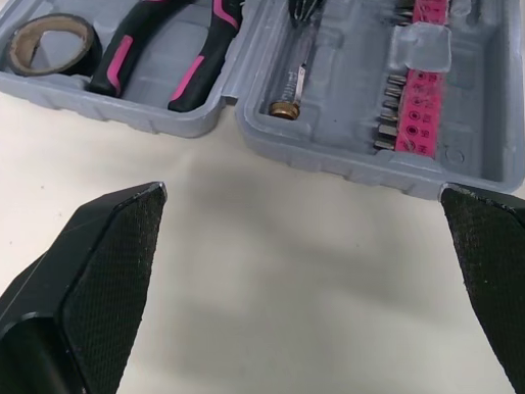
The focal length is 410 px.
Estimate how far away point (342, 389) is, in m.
0.138
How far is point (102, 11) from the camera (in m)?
0.212
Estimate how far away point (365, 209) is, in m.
0.169
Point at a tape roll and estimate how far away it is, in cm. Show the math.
Pixel: (26, 40)
Opposite edges: (8, 44), (101, 44)
Span in the image = 101 - 8 = 93 px
Actual span ~ 4.5 cm
Depth = focal length * actual span / span in the image = 410 * 4.5 / 93 = 19.8 cm
